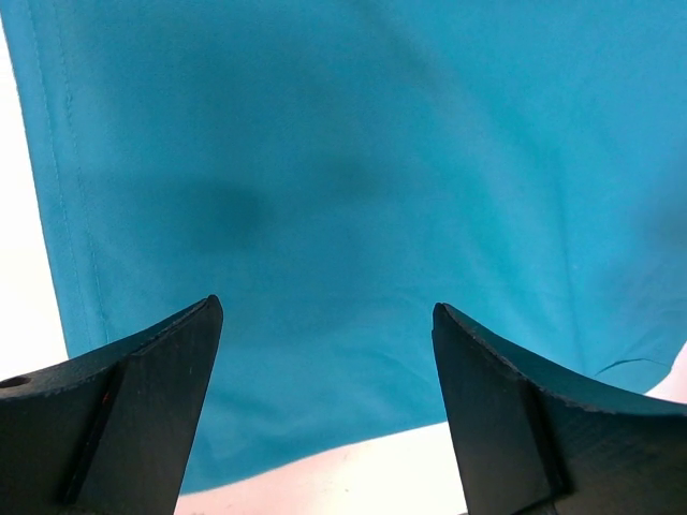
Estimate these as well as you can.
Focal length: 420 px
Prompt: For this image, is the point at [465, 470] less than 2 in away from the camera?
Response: Nope

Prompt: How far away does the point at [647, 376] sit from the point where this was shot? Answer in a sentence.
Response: I'd estimate 18.2 in.

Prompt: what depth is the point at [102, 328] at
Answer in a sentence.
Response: I'd say 8.0 in.

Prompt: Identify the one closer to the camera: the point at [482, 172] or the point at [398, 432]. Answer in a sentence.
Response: It looks like the point at [482, 172] is nearer.

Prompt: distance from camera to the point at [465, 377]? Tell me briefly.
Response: 4.4 in.

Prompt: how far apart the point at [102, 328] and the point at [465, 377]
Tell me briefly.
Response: Close to 6.9 in.

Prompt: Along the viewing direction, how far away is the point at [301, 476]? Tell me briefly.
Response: 12.0 in.

